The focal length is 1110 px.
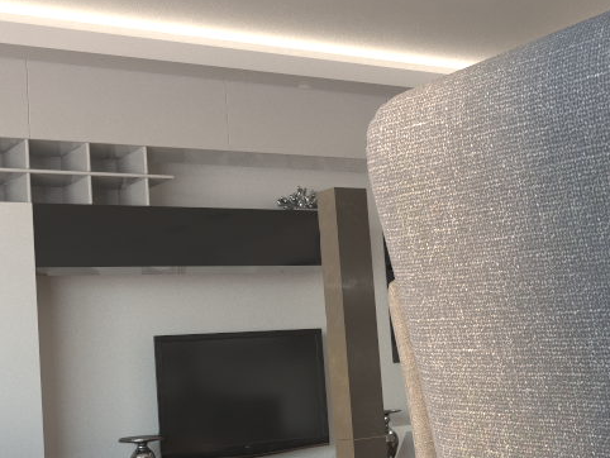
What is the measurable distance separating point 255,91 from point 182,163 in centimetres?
59

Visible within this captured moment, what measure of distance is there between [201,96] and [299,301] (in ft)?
4.65

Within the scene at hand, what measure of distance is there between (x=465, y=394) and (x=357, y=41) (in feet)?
19.6

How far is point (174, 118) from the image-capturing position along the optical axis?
600 cm

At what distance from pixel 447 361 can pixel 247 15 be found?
5403 millimetres

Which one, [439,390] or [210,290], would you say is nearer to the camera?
[439,390]

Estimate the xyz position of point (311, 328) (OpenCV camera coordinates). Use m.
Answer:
(0.04, 0.61, 6.75)

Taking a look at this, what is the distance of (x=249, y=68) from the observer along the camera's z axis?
6060mm

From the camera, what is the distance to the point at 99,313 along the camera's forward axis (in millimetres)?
6006

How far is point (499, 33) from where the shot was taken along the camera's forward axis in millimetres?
6365

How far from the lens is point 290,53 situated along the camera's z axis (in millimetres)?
6371

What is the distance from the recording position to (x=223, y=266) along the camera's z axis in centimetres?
604

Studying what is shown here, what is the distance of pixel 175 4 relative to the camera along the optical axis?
5501 mm

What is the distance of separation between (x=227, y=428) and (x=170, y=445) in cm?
36

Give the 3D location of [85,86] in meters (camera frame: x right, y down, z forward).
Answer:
(-1.12, -0.73, 5.74)

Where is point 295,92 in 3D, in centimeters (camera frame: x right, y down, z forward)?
(-5, -79, 647)

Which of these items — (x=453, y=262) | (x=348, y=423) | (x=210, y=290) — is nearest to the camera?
(x=453, y=262)

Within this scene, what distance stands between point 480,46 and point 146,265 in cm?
239

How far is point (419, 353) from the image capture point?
1.63 feet

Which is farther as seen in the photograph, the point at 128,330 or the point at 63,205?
the point at 128,330

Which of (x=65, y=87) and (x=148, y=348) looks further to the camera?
(x=148, y=348)

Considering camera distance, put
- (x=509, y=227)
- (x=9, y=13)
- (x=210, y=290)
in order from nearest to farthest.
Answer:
(x=509, y=227)
(x=9, y=13)
(x=210, y=290)

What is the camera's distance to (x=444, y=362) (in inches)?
18.9
